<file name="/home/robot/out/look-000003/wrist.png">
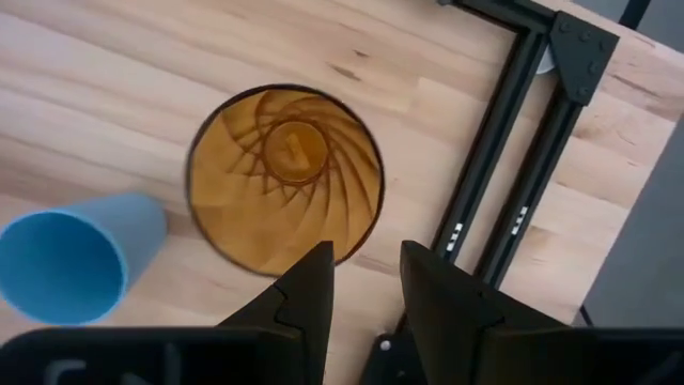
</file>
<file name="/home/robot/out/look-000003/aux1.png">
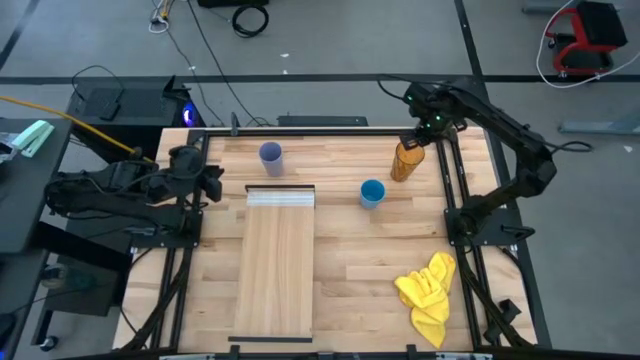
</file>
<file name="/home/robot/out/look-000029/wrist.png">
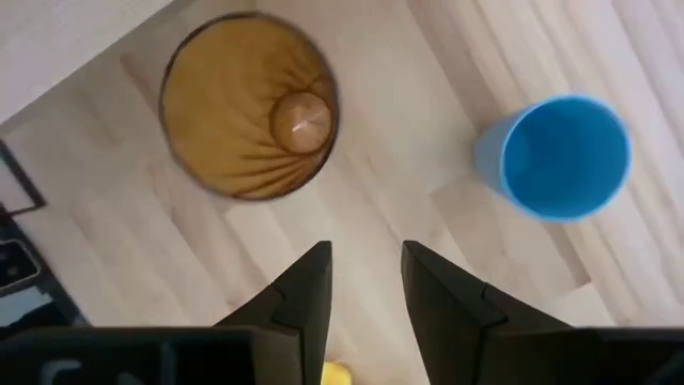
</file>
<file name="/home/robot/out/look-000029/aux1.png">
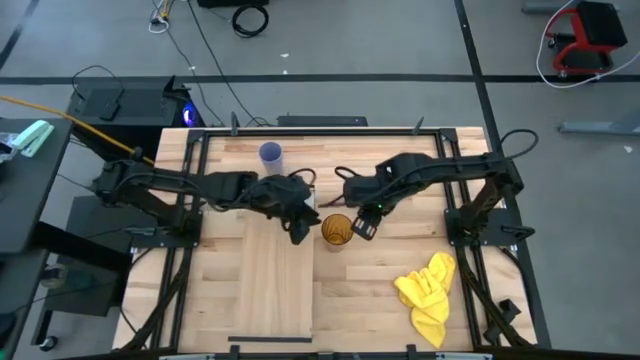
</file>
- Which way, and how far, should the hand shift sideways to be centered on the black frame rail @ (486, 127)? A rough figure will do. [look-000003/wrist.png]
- I'd say 5 in right.
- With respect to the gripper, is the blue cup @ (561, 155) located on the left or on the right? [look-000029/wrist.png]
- Right.
